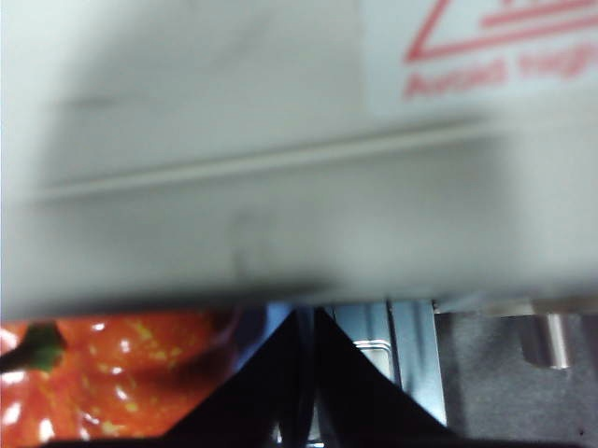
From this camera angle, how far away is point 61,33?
0.119 metres

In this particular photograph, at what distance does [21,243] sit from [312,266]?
2.80 inches

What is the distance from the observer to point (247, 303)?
8.4 centimetres

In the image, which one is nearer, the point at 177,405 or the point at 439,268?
the point at 439,268

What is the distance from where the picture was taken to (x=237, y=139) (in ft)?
0.303

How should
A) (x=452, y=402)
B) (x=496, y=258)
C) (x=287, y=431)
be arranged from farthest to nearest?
1. (x=452, y=402)
2. (x=287, y=431)
3. (x=496, y=258)

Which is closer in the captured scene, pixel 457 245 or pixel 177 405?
pixel 457 245

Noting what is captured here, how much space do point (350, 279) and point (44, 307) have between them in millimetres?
71

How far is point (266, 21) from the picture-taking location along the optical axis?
0.329 ft

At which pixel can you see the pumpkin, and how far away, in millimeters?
[103, 384], 99 millimeters

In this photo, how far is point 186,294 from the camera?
8.6 cm

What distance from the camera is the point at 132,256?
0.091m

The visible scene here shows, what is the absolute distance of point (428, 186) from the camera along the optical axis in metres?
0.075

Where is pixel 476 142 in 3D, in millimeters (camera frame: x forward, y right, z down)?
(74, 30, -14)

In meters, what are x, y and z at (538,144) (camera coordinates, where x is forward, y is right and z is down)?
(0.070, 0.038, -0.013)

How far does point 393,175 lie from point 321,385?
0.049 m

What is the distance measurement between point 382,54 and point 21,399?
11.9 centimetres

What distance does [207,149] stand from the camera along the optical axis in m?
0.095
